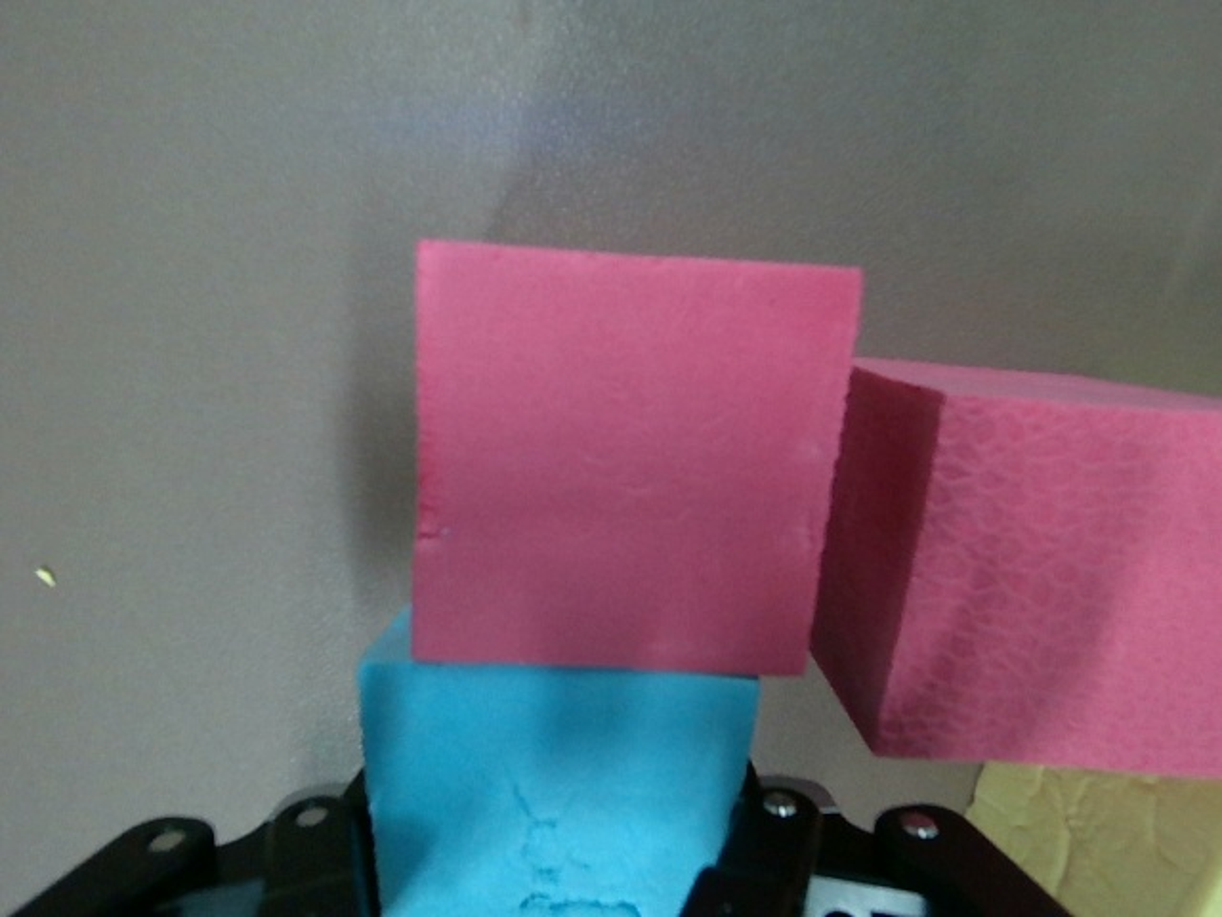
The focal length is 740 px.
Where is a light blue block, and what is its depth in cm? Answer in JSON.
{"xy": [537, 791], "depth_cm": 11.0}
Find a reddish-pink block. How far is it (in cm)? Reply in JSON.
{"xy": [631, 415], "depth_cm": 9.5}
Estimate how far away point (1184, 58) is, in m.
0.147
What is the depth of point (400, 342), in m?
0.153
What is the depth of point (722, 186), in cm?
14.9
